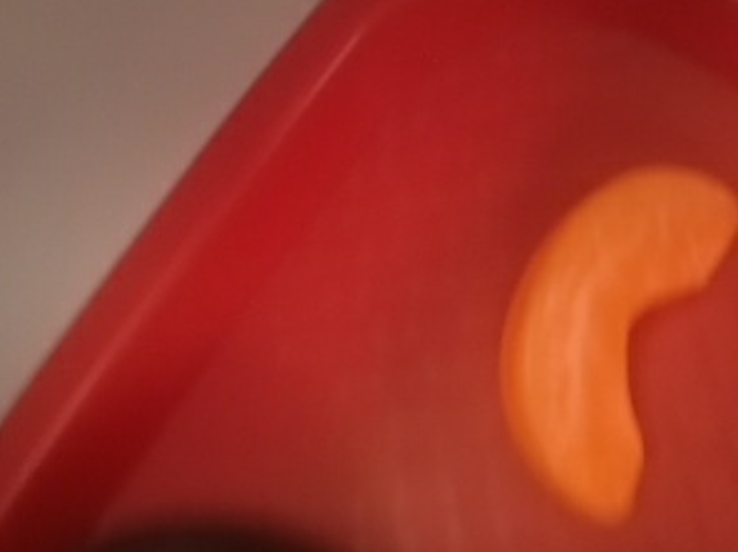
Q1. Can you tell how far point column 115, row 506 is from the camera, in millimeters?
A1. I'd say 150mm.

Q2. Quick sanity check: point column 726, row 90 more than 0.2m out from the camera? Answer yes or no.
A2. No

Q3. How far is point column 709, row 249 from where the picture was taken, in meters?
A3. 0.137m, roughly.

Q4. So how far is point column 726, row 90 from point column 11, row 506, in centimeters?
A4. I get 14.9cm.

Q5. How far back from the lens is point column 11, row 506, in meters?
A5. Roughly 0.142m from the viewpoint.

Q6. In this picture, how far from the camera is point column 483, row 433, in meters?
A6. Maybe 0.140m.

